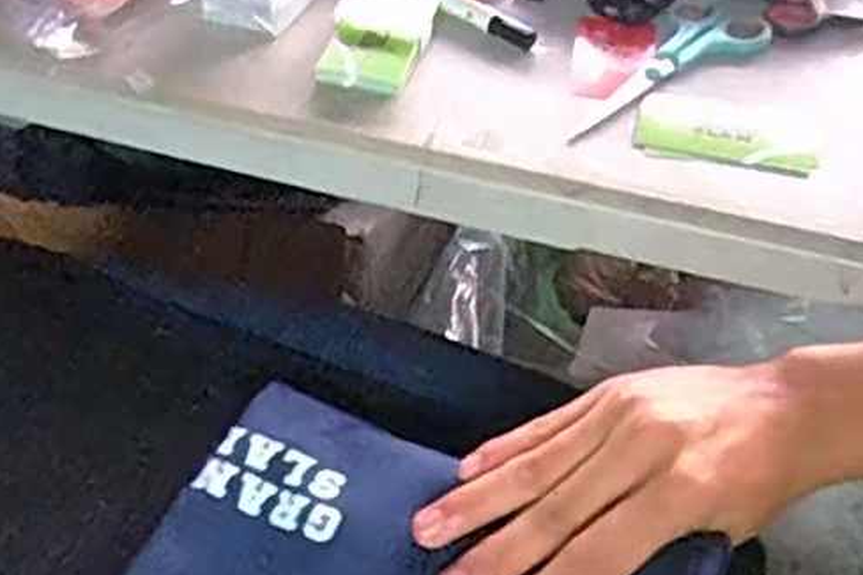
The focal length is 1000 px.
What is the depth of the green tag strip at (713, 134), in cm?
53.8
